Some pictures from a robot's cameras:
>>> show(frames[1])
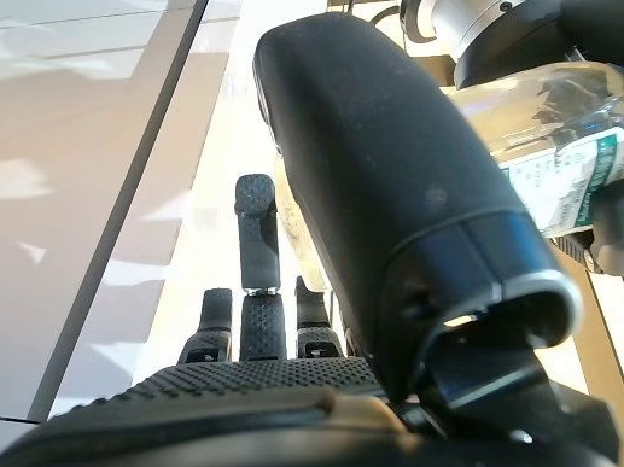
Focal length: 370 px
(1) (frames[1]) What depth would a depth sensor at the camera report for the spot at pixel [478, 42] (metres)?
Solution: About 0.206 metres.
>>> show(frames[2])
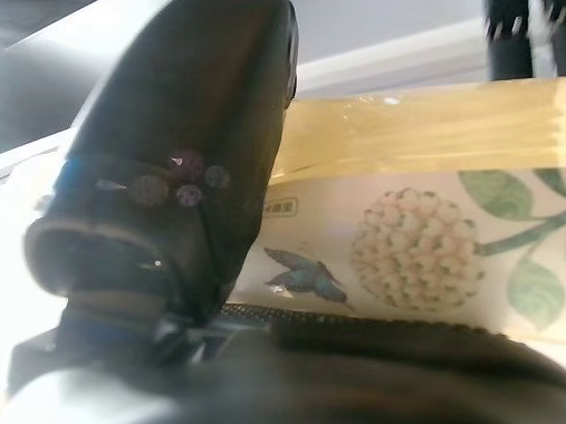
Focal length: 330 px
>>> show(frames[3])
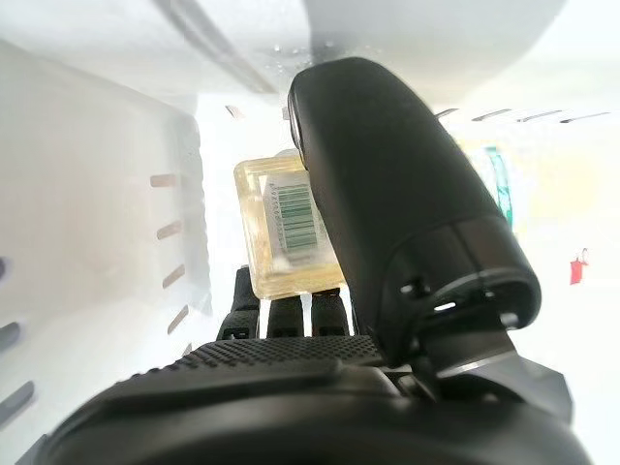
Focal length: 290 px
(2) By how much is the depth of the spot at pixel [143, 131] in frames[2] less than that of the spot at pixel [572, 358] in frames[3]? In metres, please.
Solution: 0.182 metres.
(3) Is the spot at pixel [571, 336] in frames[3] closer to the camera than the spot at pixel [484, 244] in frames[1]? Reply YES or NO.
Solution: NO.
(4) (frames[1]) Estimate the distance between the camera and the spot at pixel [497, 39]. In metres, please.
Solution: About 0.198 metres.
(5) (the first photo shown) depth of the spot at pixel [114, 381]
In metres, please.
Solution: About 0.199 metres.
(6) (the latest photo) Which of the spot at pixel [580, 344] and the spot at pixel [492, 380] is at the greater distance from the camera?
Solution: The spot at pixel [580, 344].
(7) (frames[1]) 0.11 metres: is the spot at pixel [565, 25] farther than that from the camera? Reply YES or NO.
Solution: YES.
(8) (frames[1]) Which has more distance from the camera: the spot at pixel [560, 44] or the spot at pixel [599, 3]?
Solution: The spot at pixel [560, 44].
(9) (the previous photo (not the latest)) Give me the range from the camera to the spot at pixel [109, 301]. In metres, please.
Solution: About 0.059 metres.
